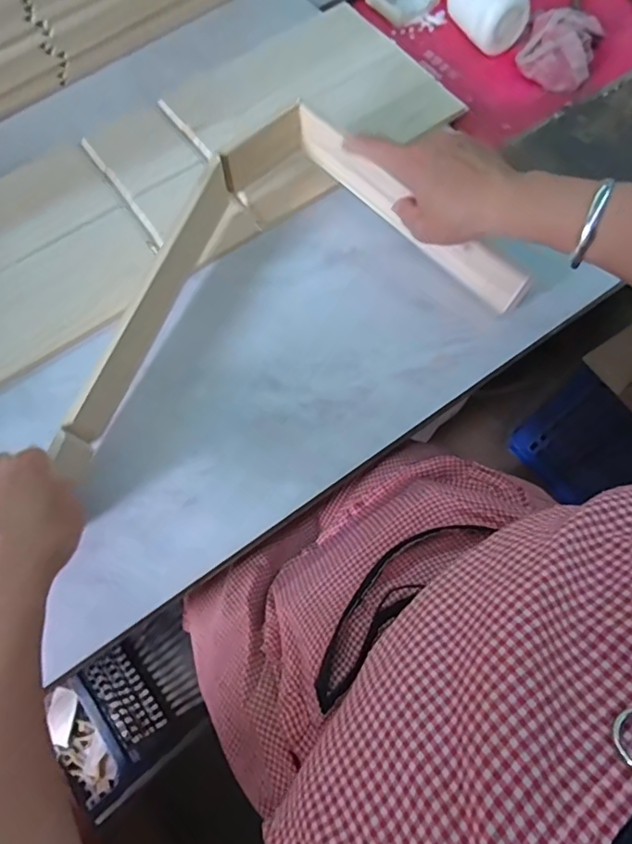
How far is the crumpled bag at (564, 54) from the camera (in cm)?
61.6
